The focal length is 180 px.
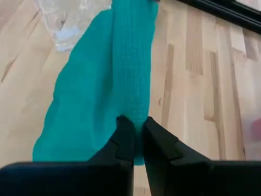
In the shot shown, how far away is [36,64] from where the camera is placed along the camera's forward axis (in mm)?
281

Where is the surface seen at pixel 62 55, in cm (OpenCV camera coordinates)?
(-12.1, -7.6, 30.2)

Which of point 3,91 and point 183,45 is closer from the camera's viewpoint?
point 3,91

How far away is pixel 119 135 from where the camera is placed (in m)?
0.08

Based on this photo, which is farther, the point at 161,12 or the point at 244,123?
the point at 161,12

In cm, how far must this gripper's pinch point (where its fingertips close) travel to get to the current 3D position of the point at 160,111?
21.6

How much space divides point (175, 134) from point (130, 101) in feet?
0.76

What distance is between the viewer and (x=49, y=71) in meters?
0.28

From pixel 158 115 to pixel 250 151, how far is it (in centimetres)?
18.8

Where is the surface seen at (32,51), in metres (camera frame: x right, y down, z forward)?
(-0.168, -0.080, 0.288)

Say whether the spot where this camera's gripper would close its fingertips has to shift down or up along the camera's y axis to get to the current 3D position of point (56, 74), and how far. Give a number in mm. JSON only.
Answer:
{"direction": "up", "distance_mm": 57}

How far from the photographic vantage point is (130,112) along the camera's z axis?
10.2 centimetres

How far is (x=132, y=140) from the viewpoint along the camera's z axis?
2.89 inches

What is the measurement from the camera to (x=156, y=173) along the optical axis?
0.07m

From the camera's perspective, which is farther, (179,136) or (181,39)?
(181,39)

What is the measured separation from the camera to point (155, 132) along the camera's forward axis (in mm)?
82

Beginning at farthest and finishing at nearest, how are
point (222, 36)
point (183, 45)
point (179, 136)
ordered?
point (222, 36) → point (183, 45) → point (179, 136)

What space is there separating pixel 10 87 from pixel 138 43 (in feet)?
0.79

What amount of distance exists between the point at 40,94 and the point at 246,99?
41.6 cm

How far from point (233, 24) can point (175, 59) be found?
25.8 cm

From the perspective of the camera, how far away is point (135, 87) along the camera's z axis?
0.10 metres

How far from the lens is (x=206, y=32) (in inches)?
17.86

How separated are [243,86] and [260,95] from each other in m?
0.05

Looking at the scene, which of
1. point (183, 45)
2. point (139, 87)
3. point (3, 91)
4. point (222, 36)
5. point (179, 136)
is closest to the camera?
point (139, 87)

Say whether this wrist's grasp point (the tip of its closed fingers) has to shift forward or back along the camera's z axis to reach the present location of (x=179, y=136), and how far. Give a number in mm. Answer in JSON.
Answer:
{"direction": "forward", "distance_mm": 202}

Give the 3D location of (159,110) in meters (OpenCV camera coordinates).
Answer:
(0.052, 0.023, 0.319)

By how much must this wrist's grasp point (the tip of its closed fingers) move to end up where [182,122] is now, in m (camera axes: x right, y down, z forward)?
(0.089, 0.027, 0.214)
